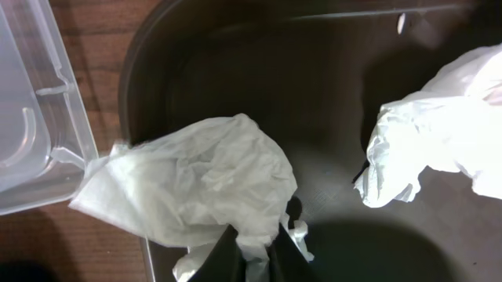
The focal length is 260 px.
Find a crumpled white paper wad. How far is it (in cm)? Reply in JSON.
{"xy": [196, 180], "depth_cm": 9.3}
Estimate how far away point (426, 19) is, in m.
0.093
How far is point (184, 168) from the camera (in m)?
0.095
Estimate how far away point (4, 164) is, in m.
0.108
